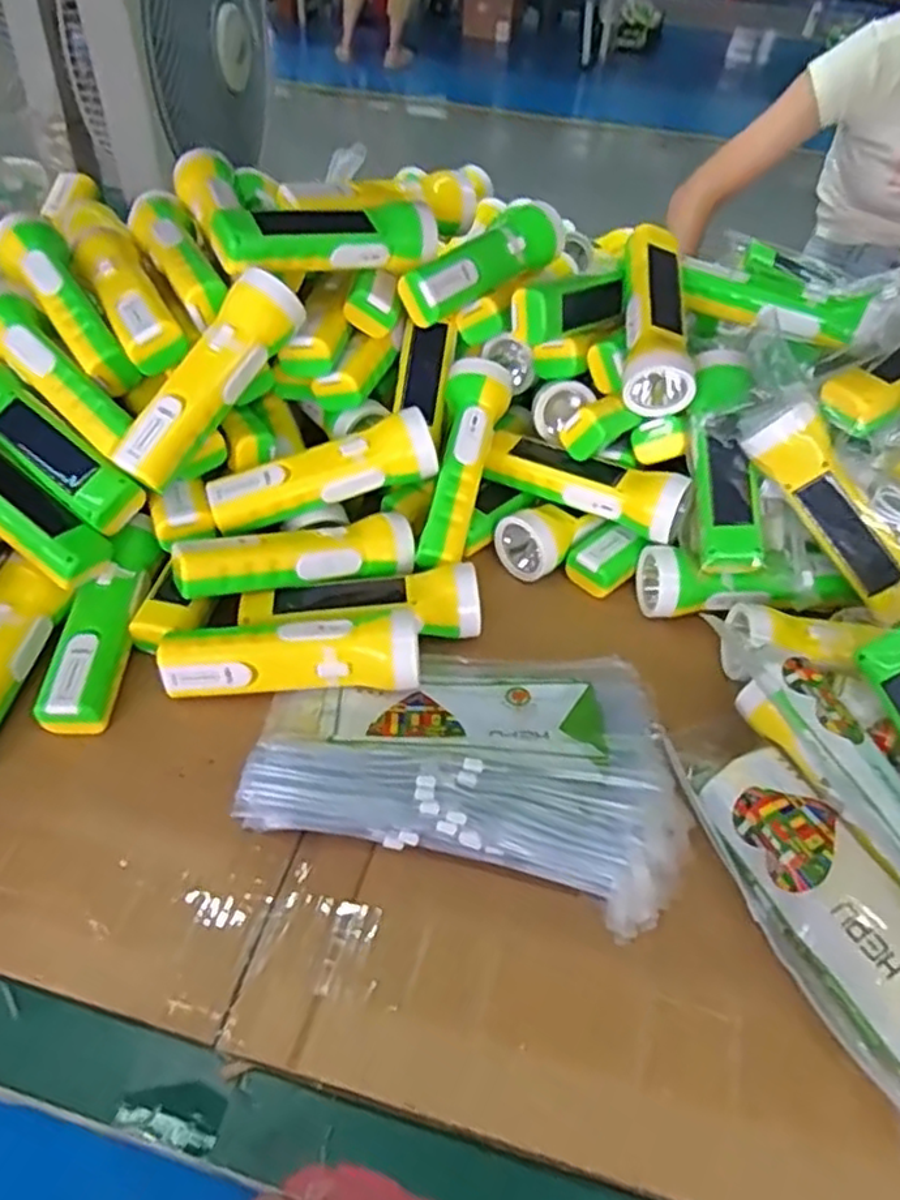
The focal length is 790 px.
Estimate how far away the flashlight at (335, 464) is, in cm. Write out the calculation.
Opposite edges: (210, 507), (433, 439)
Real span ~ 17.2 cm
Apparent span = sqrt((433 - 210)**2 + (507 - 439)**2) = 233 px
Depth = focal length * real span / apparent span = 790 * 17.2 / 233 = 58.3 cm
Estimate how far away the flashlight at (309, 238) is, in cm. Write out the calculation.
Opposite edges: (208, 239), (439, 235)
Real span ~ 17.4 cm
Apparent span = sqrt((439 - 208)**2 + (239 - 235)**2) = 231 px
Depth = focal length * real span / apparent span = 790 * 17.4 / 231 = 59.5 cm
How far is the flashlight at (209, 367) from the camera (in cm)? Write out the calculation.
Opposite edges: (282, 283), (135, 480)
Real span ~ 17.2 cm
Apparent span = sqrt((282 - 135)**2 + (480 - 283)**2) = 246 px
Depth = focal length * real span / apparent span = 790 * 17.2 / 246 = 55.2 cm
